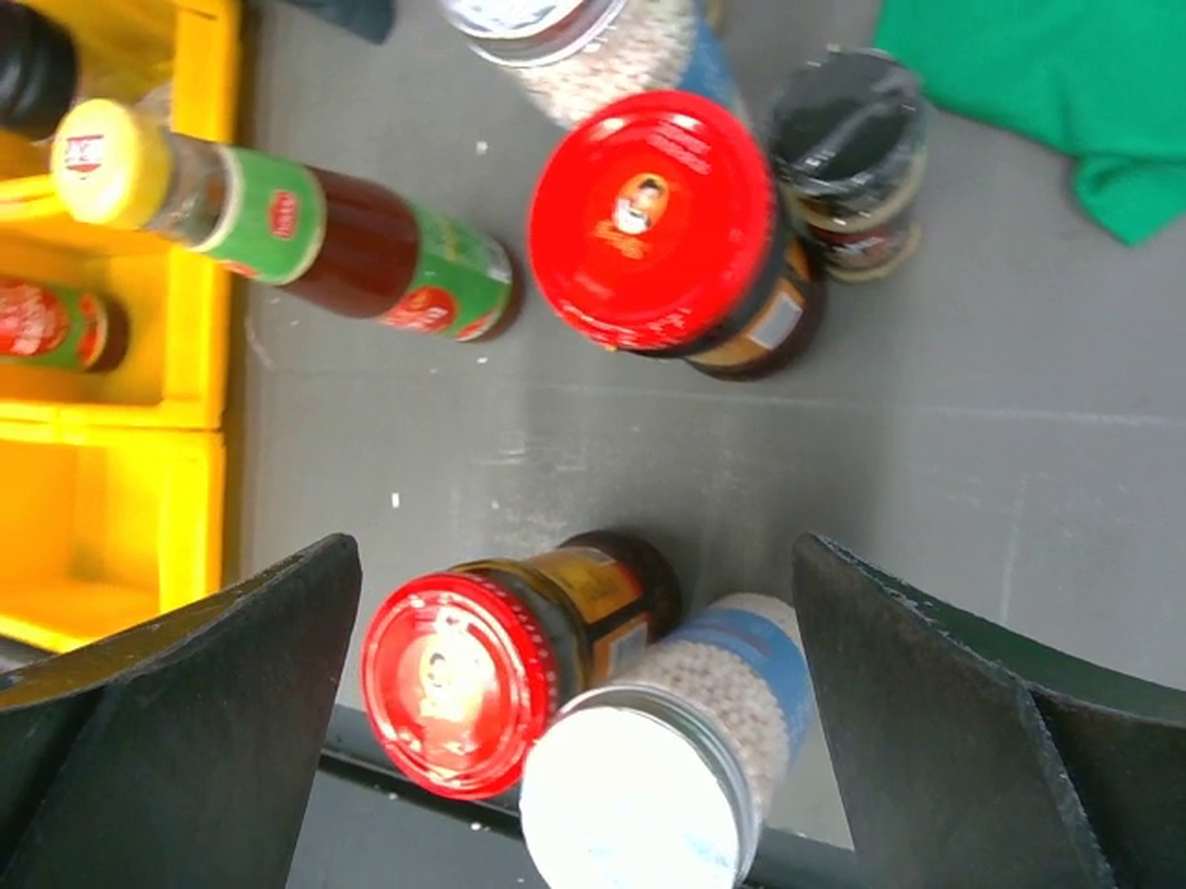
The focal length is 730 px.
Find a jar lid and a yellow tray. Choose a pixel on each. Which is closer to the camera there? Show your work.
Jar lid: at (653, 212), depth ≈ 18.3 cm
Yellow tray: at (182, 41), depth ≈ 38.9 cm
Comparison: 18.3 < 38.9
Closer: jar lid
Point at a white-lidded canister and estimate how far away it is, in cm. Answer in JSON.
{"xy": [653, 778], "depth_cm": 16.9}
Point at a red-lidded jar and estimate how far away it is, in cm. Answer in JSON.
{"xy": [479, 649], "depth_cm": 20.4}
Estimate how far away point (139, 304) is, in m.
0.466
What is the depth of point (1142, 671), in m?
0.252
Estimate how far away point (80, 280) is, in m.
0.484
